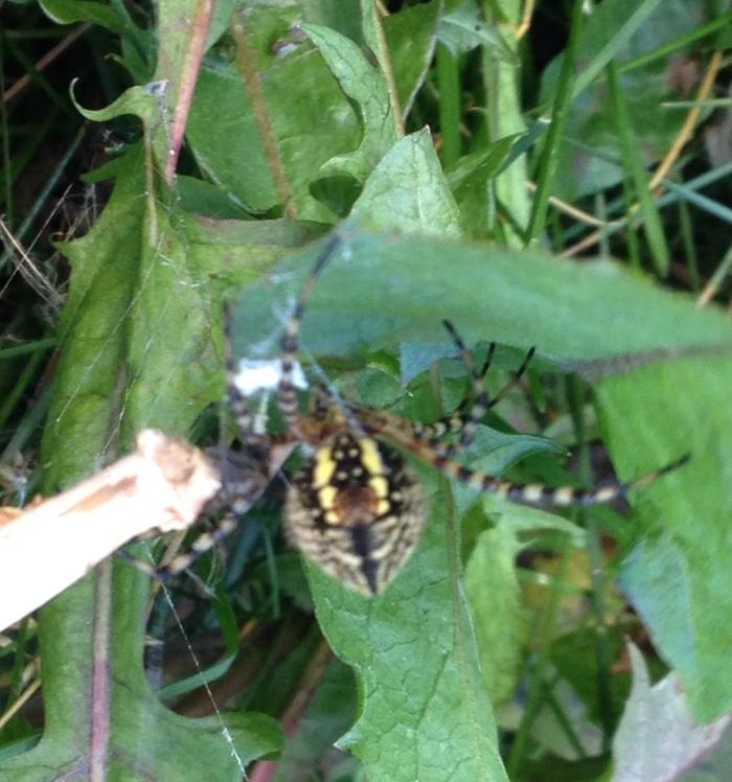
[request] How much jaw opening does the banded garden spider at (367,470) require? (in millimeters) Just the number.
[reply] 39
